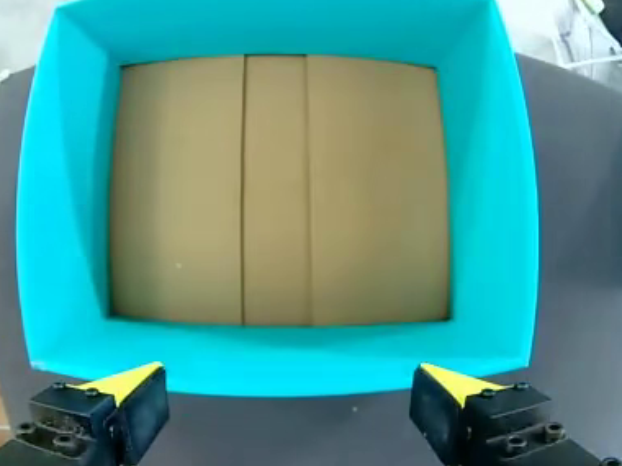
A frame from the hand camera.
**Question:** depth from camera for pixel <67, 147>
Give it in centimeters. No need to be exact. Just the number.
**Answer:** 24

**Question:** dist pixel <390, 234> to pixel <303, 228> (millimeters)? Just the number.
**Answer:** 86

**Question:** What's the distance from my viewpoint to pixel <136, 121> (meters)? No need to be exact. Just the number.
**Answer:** 0.32

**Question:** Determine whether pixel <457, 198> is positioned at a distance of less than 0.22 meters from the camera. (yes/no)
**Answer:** No

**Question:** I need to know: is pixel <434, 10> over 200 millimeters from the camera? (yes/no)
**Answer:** Yes

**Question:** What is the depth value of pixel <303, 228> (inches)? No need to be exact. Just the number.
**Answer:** 13

